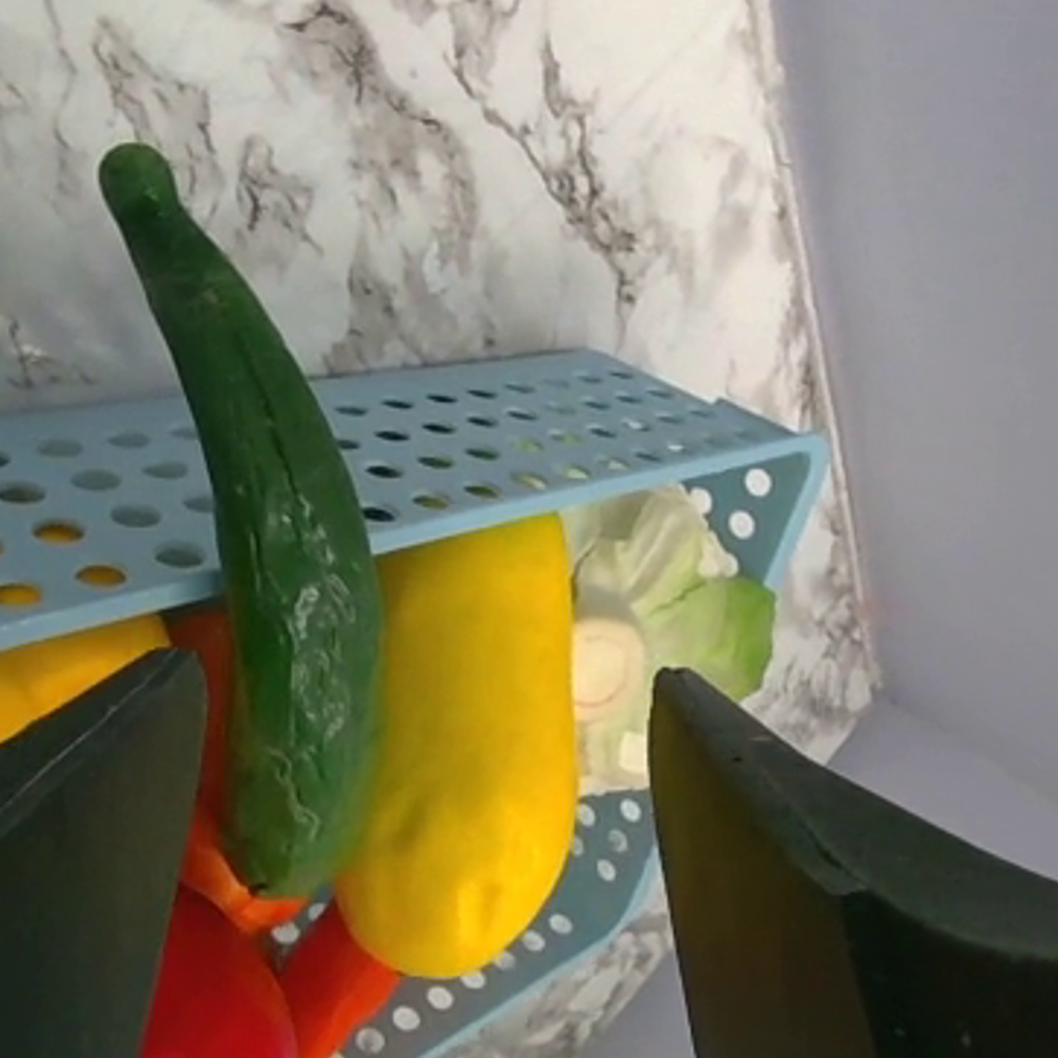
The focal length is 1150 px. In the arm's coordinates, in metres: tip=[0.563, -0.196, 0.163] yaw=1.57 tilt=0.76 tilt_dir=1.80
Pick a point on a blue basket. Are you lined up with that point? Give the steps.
Blue basket: pixel (33, 526)
Where the gripper would land, going straight down: (228, 534)
Gap right in the image ≈ -0.015 m
Gap up in the image ≈ -0.016 m
Image right, in the arm's axes = (cos(yaw), sin(yaw)) = (cos(1.57), sin(1.57)) = (0.001, 1.000)
Image up, in the arm's axes = (-sin(yaw), cos(yaw)) = (-1.000, 0.001)
Move = gap right × image right + gap up × image up = -0.015 × (0.001, 1.000) + (-0.016) × (-1.000, 0.001) = (0.016, -0.015) m
Target = tip + move = (0.563, -0.196) + (0.016, -0.015) = (0.579, -0.211) m
Distance to move = √(0.016² + (-0.015)²) = 0.022 m
Lined up (within 0.02 m)? 0.022 ≥ 0.02, so no
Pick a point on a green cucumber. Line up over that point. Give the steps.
Green cucumber: pixel (287, 505)
Where the gripper would land, going straight down: (228, 534)
Gap right in the image ≈ 0.009 m
Gap up in the image ≈ 0.002 m
Image right, in the arm's axes = (cos(yaw), sin(yaw)) = (cos(1.57), sin(1.57)) = (0.001, 1.000)
Image up, in the arm's axes = (-sin(yaw), cos(yaw)) = (-1.000, 0.001)
Move = gap right × image right + gap up × image up = 0.009 × (0.001, 1.000) + 0.002 × (-1.000, 0.001) = (-0.002, 0.009) m
Target = tip + move = (0.563, -0.196) + (-0.002, 0.009) = (0.561, -0.187) m
Distance to move = √((-0.002)² + 0.009²) = 0.009 m
Lined up to begin with (within 0.02 m)? 0.009 < 0.02, so yes
